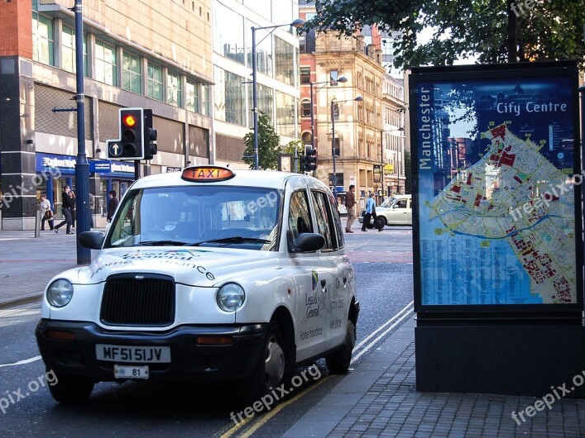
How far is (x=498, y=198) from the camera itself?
7.25 m

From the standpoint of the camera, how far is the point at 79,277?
275 inches

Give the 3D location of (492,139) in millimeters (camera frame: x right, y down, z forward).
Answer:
(1476, -589, 7235)

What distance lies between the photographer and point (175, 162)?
2365 inches

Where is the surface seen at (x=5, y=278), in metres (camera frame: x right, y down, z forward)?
(-5.65, 1.16, 19.37)

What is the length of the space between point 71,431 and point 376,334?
18.4 feet

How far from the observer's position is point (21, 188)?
141 feet

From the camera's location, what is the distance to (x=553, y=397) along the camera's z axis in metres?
7.10

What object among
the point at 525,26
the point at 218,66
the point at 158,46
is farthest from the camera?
the point at 218,66

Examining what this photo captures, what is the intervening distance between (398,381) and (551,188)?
198 cm

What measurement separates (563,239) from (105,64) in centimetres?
4483

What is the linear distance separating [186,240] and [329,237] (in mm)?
1729

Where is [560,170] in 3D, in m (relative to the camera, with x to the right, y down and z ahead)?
(1.95, -0.35, 7.15)

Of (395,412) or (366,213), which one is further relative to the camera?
(366,213)

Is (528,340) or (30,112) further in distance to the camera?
(30,112)

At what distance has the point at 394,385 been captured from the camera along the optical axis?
768cm

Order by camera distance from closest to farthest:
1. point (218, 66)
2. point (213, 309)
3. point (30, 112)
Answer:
point (213, 309), point (30, 112), point (218, 66)

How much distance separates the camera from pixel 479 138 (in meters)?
7.24

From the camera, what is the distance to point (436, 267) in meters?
7.32

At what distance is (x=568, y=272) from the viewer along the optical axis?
7.19 m

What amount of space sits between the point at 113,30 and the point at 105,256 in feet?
144

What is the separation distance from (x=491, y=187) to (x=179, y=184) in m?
2.54

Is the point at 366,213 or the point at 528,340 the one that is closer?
the point at 528,340
